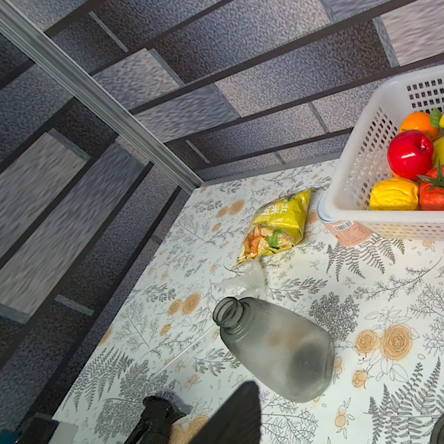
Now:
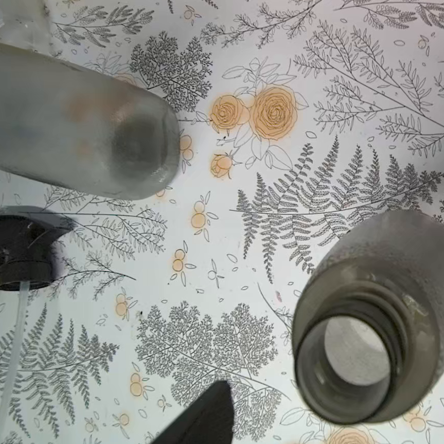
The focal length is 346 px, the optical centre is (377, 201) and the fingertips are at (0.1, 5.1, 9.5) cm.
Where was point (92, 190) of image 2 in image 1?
[282, 391]
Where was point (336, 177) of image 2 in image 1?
[440, 387]
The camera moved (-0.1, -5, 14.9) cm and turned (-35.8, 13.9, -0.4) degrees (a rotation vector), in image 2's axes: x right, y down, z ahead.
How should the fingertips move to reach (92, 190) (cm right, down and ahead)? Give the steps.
Same point in image 1: (282, 391)
Lens distortion: small
With the camera's turn undone = (282, 391) rotated by (35.8, -13.9, 0.4) degrees = (199, 162)
Parallax in x = 199 - 92 = 107 px
Pixels from centre = 199 - 377 = -178 px
Depth = (focal length * move right - pixels from centre * move ahead) / parallax = (346 * (-0.1) - (-178) * 14.9) / 107 = (-34.6 - (-2652.2)) / 107 = 2617.6 / 107 = 24.5 cm
Right of the camera = (x - centre x) * depth / focal length = (92 - 377) * 24.5 / 346 = -20.2 cm
Down from the camera = (y - centre y) * depth / focal length = (190 - 201) * 24.5 / 346 = -0.8 cm
From the fingertips = (right, down, depth) - fingertips = (-20.2, -0.8, 24.5) - (0.1, 5.1, 9.5) = (-20.3, -5.9, 15.0) cm
Between the fingers? no
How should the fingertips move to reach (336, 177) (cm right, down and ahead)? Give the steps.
Same point in image 1: (440, 387)
Lens distortion: small, but non-square pixels can throw off triangulation
Depth by eye: about 25.2 cm
Right of the camera = (x - centre x) * depth / focal length = (336 - 377) * 25.2 / 346 = -3.0 cm
Down from the camera = (y - centre y) * depth / focal length = (177 - 201) * 25.2 / 346 = -1.7 cm
From the fingertips = (right, down, depth) - fingertips = (-3.0, -1.7, 25.2) - (0.1, 5.1, 9.5) = (-3.1, -6.8, 15.7) cm
Between the fingers? no
